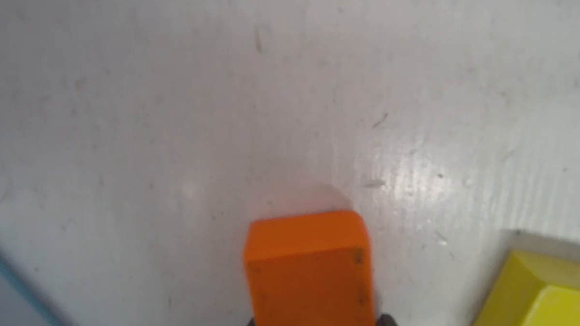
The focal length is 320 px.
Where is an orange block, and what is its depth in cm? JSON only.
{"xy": [308, 254], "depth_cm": 7.1}
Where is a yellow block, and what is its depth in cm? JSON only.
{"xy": [555, 309], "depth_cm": 8.4}
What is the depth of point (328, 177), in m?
0.08
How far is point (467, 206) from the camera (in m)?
0.09
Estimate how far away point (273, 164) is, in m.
0.08
